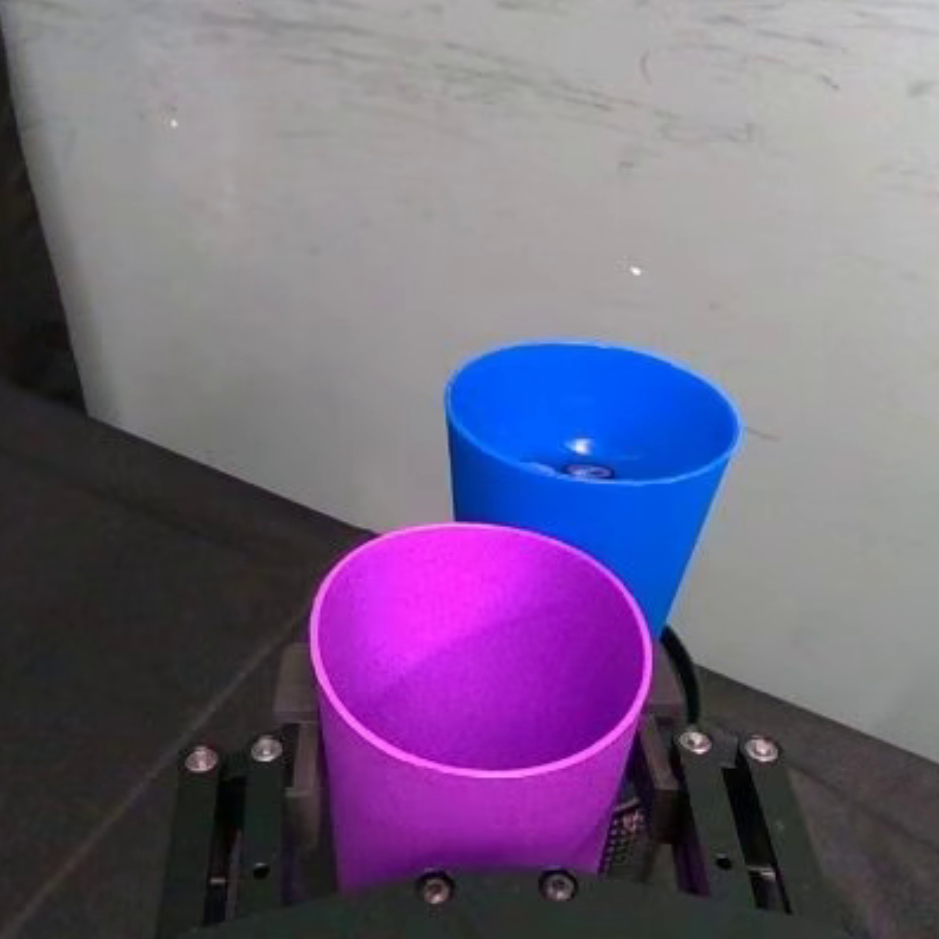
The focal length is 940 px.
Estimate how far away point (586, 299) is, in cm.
62.6
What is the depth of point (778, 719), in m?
0.35
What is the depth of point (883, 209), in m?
0.50
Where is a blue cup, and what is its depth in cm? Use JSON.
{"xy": [598, 446], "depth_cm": 23.6}
